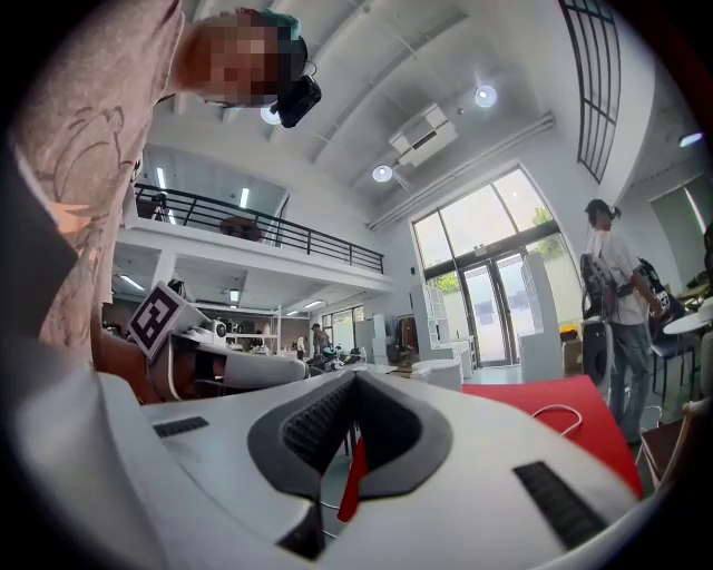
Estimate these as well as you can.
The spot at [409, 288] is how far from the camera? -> 405.8 cm
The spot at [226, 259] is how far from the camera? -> 221.6 cm
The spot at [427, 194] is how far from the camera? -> 370.9 cm
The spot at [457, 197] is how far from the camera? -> 353.9 cm
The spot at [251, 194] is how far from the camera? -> 396.3 cm
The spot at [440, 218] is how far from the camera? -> 392.5 cm
